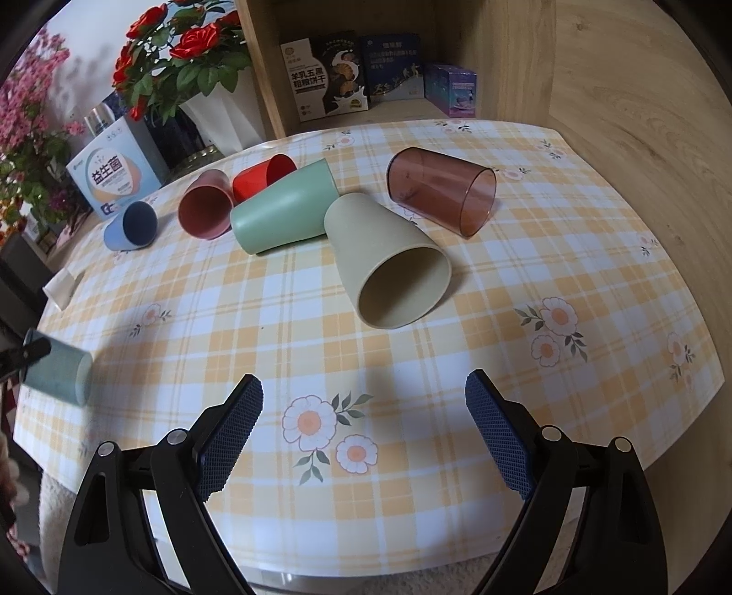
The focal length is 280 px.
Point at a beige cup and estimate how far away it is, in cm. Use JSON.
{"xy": [395, 273], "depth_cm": 22.7}
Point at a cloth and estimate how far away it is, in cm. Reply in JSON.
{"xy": [364, 467], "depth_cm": 15.7}
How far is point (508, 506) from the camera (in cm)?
12.6
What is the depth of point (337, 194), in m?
0.230
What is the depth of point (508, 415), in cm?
7.8
